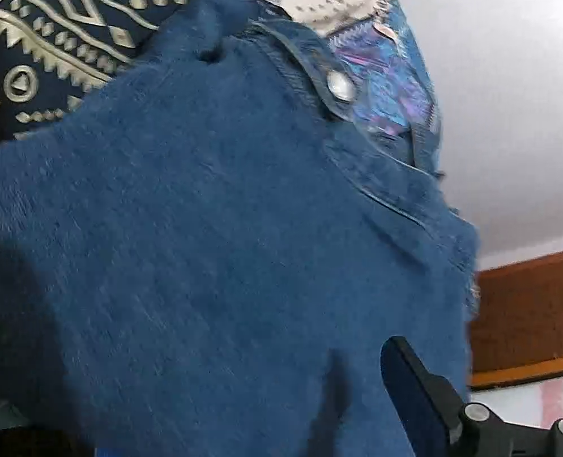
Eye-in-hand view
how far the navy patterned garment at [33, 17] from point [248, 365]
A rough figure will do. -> roughly 14 centimetres
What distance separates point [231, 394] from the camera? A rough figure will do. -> roughly 10 centimetres
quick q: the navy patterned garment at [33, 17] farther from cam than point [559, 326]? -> no
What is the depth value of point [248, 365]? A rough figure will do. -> roughly 11 centimetres
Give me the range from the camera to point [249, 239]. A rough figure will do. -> roughly 12 centimetres
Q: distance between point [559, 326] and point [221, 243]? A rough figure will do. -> roughly 221 centimetres
